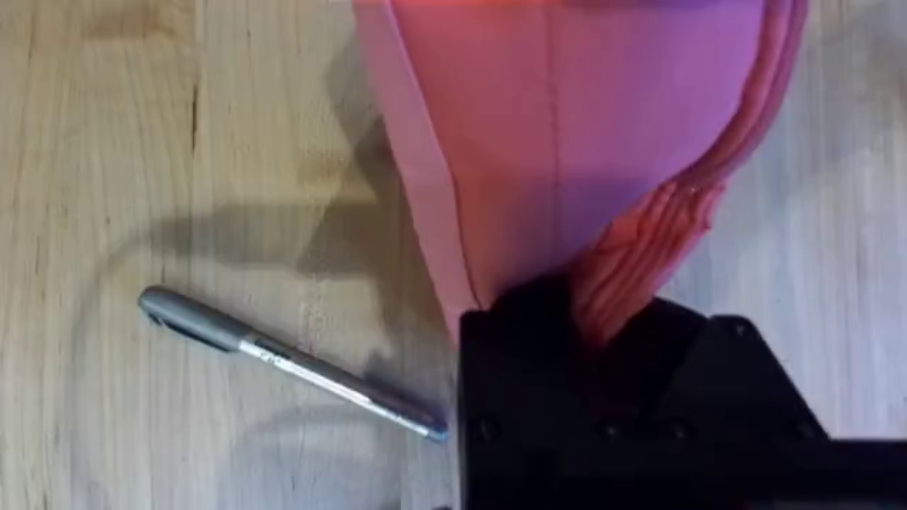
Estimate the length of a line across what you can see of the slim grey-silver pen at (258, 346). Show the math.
Physical size ~ 14.5 cm
Edge pixels: (139, 295), (448, 429)
Apparent size = sqrt((448 - 139)**2 + (429 - 295)**2) = 337 px
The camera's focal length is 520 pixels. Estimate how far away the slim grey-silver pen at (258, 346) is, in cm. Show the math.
Distance = focal length * physical size / apparent size = 520 * 14.5 / 337 = 22.4 cm
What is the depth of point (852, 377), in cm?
27.6
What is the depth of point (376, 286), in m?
0.238
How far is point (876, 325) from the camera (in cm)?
28.0
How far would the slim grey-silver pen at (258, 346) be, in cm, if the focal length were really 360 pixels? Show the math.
Distance = focal length * physical size / apparent size = 360 * 14.5 / 337 = 15.5 cm
